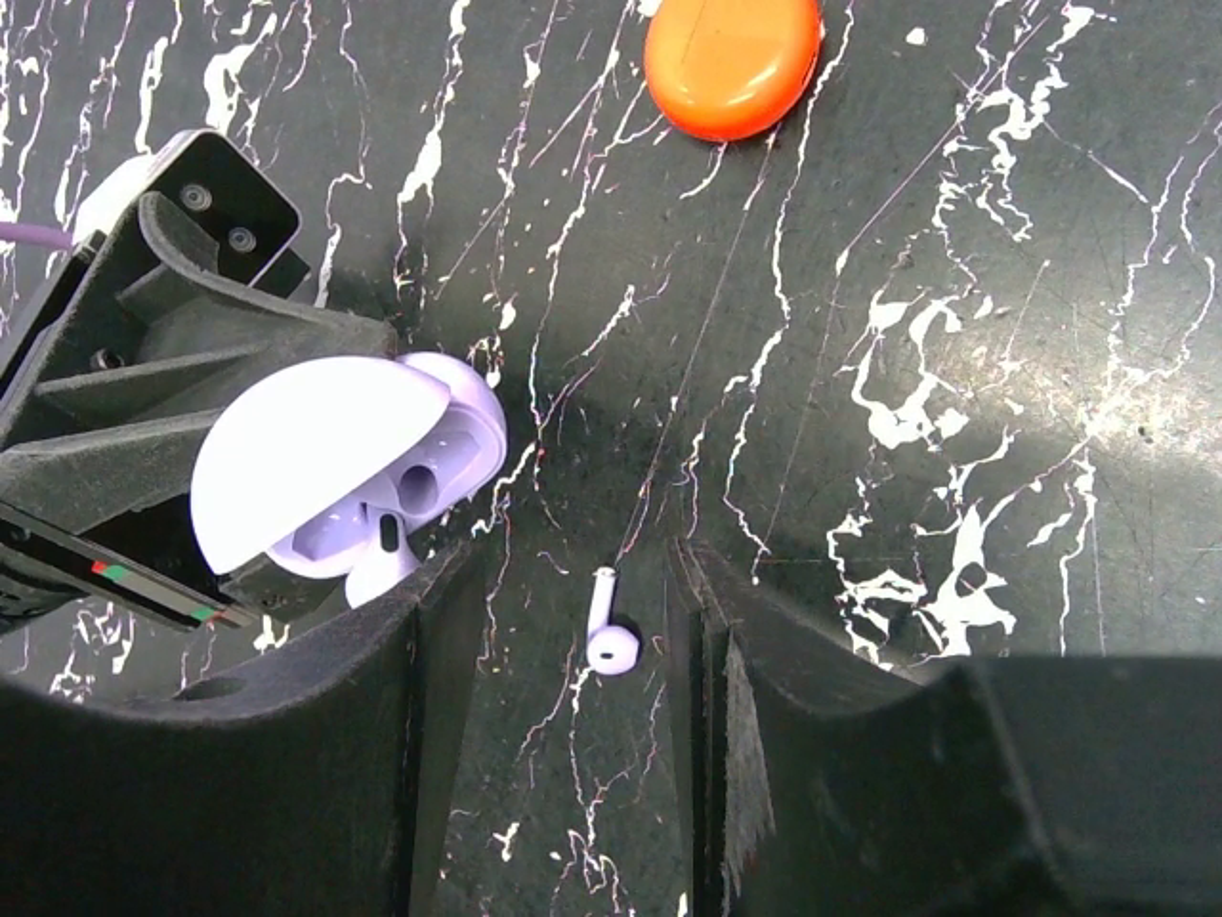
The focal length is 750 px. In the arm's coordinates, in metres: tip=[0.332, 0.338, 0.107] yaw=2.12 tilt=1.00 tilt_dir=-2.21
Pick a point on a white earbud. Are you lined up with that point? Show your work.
White earbud: at (613, 648)
Spot straight below the gripper: (723, 525)
Offset right in the image ≈ -0.032 m
Offset up in the image ≈ -0.039 m
Image right, in the arm's axes = (cos(yaw), sin(yaw)) = (cos(2.12), sin(2.12)) = (-0.522, 0.853)
Image up, in the arm's axes = (-sin(yaw), cos(yaw)) = (-0.853, -0.522)
Move = offset right * image right + offset up * image up = -0.032 * (-0.522, 0.853) + (-0.039) * (-0.853, -0.522) = (0.050, -0.007) m
Target = tip + move = (0.332, 0.338) + (0.050, -0.007) = (0.382, 0.331) m
Length of the move = sqrt(0.050^2 + (-0.007)^2) = 0.050 m
Lined up (within 0.02 m)? 0.050 >= 0.02, so no
